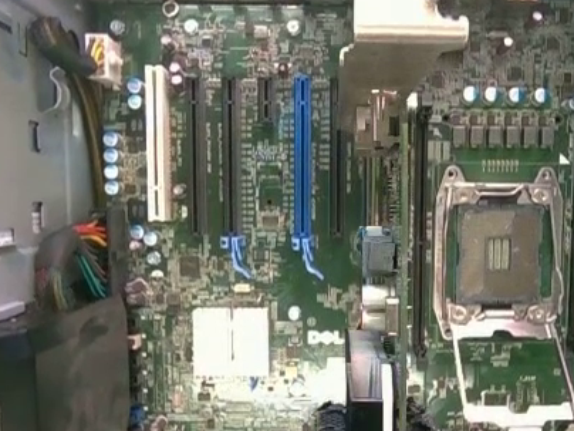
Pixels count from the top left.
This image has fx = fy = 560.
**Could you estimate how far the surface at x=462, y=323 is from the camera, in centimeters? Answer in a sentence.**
It's about 31.3 cm away.

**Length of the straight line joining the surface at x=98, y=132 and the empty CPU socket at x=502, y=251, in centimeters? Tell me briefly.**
Looks like 24.4 cm.

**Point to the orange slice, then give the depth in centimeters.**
I can't see the orange slice here.

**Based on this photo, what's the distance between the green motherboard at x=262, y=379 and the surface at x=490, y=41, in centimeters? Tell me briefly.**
approx 23.8 cm

